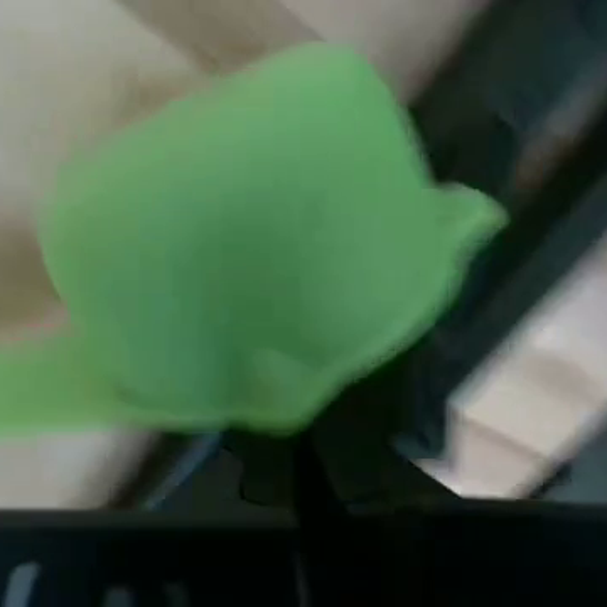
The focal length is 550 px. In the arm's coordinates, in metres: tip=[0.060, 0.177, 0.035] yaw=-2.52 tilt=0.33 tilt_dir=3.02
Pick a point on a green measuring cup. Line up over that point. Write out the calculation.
Green measuring cup: pixel (236, 304)
Where the gripper would land: (223, 282)
Gap right in the image: about -0.009 m (as if seen from straight overhead; perspective puts the point's pixel right of the landing spot)
Gap up in the image: about 0.024 m (as if seen from straight overhead; perspective puts the point's pixel below the landing spot)
Image right, in the arm's axes = (cos(yaw), sin(yaw)) = (cos(-2.52), sin(-2.52)) = (-0.813, -0.582)
Image up, in the arm's axes = (-sin(yaw), cos(yaw)) = (0.582, -0.813)
Move = gap right * image right + gap up * image up = -0.009 * (-0.813, -0.582) + 0.024 * (0.582, -0.813) = (0.021, -0.014) m
Goal = tip + move = (0.060, 0.177) + (0.021, -0.014) = (0.081, 0.163) m
Distance to move = sqrt(0.021^2 + (-0.014)^2) = 0.025 m
Lined up to begin with (within 0.02 m)? 0.025 >= 0.02, so no
